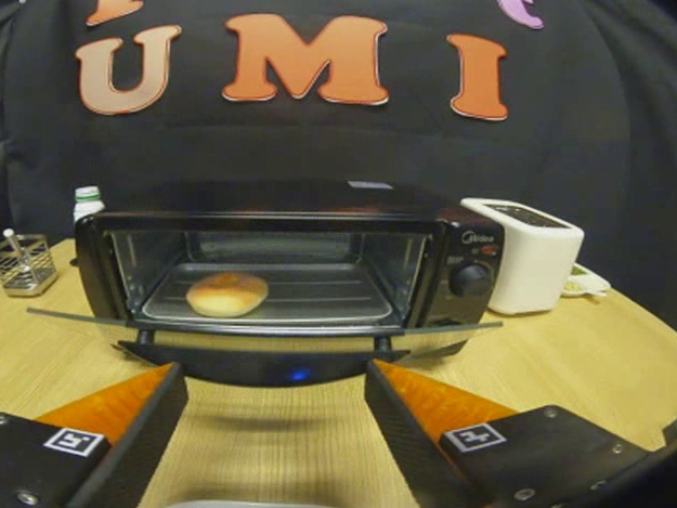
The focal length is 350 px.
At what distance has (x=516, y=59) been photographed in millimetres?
643

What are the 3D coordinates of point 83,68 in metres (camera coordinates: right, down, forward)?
(-0.595, -0.532, 0.583)

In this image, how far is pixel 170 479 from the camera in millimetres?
203

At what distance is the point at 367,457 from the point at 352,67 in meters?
0.748

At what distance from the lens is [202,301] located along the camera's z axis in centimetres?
34.9

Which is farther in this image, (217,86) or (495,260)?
(217,86)

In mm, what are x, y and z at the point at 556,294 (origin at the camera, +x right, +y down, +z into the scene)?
(361, 74, 498)

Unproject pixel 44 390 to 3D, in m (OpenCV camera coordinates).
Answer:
(-0.310, 0.179, 0.259)

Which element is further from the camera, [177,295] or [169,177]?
[169,177]

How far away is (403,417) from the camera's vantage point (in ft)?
0.367

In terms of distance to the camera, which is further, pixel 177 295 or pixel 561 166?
pixel 561 166

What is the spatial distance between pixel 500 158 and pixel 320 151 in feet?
1.443

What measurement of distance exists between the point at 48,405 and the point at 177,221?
269 mm

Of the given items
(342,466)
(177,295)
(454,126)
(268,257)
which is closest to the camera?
(342,466)

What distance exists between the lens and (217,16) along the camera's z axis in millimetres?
561

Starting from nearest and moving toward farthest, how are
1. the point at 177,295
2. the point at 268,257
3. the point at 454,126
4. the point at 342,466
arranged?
the point at 342,466 < the point at 177,295 < the point at 268,257 < the point at 454,126

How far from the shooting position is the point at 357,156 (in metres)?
0.752

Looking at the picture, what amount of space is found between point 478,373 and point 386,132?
22.75 inches

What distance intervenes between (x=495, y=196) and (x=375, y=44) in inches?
19.41

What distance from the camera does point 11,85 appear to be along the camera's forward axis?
554 millimetres

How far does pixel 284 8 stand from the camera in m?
0.565

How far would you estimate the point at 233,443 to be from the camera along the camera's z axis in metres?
0.257

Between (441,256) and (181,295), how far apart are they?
0.950ft
